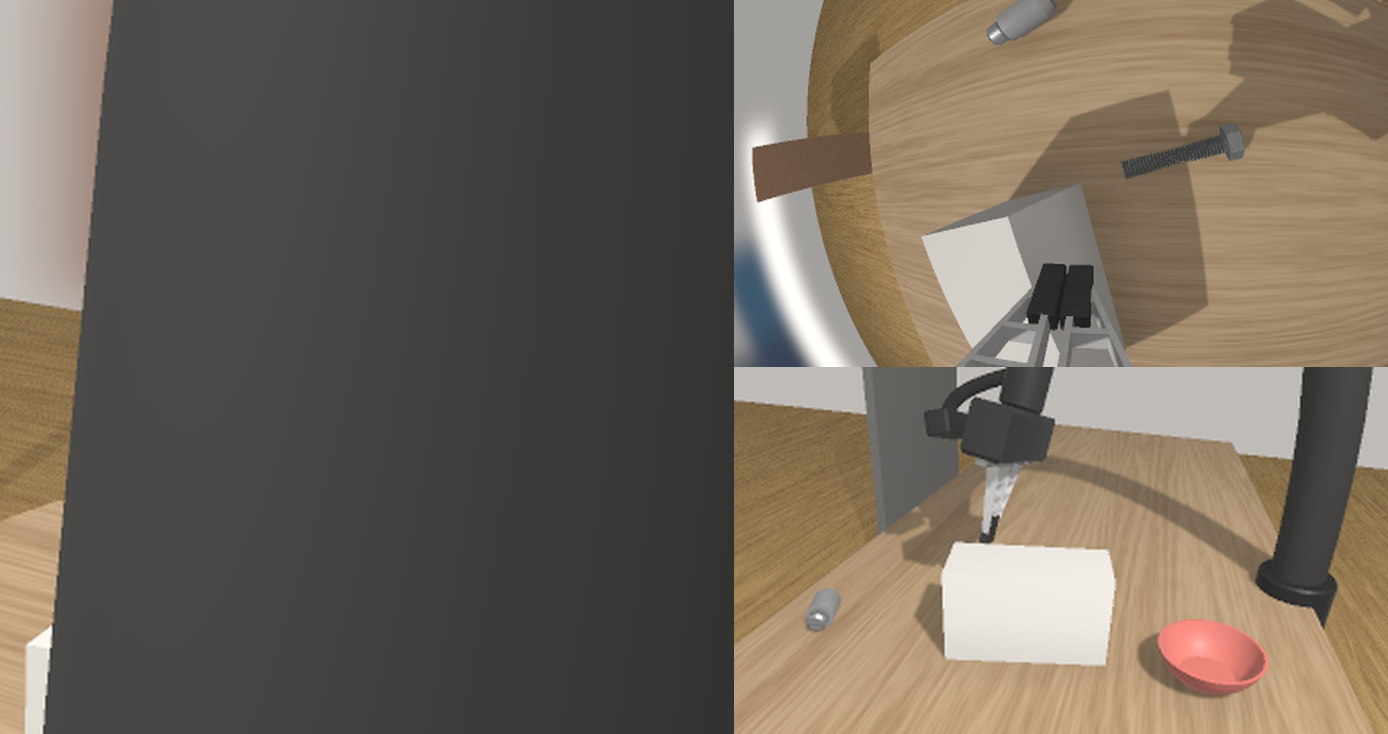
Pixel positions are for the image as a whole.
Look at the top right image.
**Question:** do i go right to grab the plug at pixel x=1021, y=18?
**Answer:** No.

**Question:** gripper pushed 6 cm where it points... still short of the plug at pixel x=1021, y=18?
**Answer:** Yes.

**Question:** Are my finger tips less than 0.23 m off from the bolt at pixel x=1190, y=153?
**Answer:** Yes.

